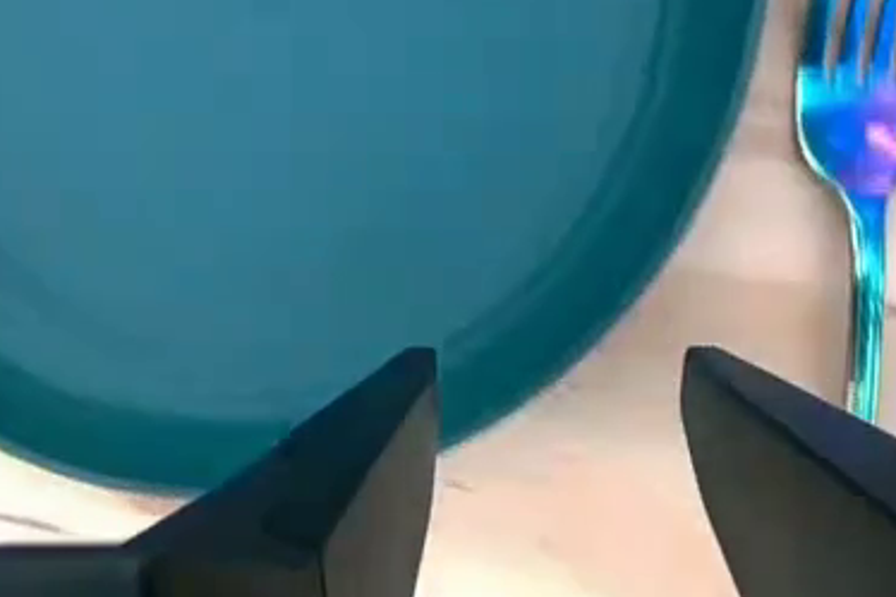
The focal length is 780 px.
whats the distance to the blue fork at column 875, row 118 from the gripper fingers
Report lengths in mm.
That's about 89 mm.
